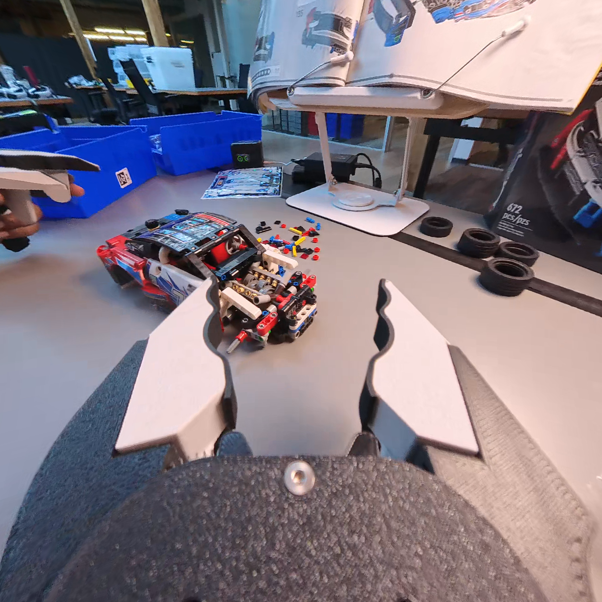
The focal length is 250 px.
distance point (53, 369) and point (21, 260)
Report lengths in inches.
Looks like 9.6 inches.
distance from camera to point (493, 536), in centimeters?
Maybe 4.3 centimeters.
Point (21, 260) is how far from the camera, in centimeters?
Its depth is about 34.4 centimeters.
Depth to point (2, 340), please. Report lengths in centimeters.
23.7 centimeters, roughly.
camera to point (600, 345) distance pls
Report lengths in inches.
Point (600, 345) sits about 8.6 inches away.
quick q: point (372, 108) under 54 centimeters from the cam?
yes
